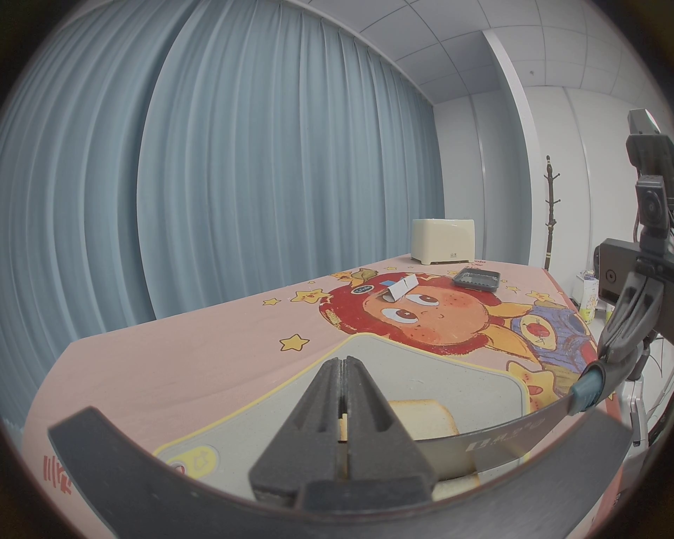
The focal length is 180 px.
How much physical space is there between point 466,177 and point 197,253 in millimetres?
3107

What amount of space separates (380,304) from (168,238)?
824mm

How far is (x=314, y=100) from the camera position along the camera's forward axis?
3.001ft

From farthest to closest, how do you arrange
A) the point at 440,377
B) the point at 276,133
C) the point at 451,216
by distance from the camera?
the point at 451,216 → the point at 276,133 → the point at 440,377

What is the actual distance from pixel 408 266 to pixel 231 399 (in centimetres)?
57.3

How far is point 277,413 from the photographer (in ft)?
0.379

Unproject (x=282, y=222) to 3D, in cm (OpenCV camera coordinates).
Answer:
(-28.4, -24.5, 92.6)

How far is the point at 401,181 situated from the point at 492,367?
1782mm

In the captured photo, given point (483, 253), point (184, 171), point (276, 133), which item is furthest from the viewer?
point (483, 253)

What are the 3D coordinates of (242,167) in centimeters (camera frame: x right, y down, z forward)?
(-45.1, -48.6, 75.0)

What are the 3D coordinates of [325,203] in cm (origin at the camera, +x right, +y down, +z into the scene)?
(-6.9, -40.6, 109.6)

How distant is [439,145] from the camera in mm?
2210

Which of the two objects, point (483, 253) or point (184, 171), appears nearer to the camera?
point (184, 171)

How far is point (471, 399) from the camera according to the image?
0.350 feet

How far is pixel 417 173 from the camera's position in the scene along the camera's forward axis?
1793mm

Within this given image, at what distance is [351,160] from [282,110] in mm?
552

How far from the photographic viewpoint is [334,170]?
1.081m

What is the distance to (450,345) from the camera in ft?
0.605

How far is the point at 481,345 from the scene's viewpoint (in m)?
0.172

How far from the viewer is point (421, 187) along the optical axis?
6.120 ft

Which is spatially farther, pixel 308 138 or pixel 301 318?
pixel 308 138

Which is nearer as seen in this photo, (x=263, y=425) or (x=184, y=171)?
(x=263, y=425)

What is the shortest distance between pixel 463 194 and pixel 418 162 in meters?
0.999
